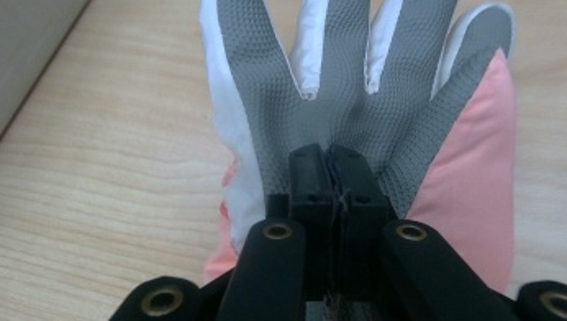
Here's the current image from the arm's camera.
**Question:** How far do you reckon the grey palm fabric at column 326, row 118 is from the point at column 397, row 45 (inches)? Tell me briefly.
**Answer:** roughly 1.7 inches

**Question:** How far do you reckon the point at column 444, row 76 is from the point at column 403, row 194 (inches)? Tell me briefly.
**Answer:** roughly 2.2 inches

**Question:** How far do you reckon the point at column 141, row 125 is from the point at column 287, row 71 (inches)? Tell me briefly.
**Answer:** roughly 4.9 inches

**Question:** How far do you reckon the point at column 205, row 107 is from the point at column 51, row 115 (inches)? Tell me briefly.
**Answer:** roughly 4.2 inches

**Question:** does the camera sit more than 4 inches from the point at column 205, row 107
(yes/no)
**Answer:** Yes

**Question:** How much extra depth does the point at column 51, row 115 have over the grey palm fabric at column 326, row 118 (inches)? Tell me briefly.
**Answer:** 4.1 inches farther.

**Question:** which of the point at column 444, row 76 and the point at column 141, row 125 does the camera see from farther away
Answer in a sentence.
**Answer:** That's the point at column 141, row 125.

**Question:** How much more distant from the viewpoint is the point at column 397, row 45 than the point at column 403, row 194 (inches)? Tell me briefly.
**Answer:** Roughly 0.9 inches farther from the camera.

